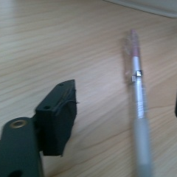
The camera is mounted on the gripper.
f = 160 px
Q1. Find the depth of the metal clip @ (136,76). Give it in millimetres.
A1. around 141 mm

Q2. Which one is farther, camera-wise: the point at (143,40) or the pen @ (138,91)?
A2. the point at (143,40)

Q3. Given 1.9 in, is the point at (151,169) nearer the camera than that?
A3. no

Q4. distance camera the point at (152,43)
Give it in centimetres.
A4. around 16.6 cm

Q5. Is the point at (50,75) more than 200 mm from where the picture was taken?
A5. no

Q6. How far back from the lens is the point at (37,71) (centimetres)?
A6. around 13.2 cm

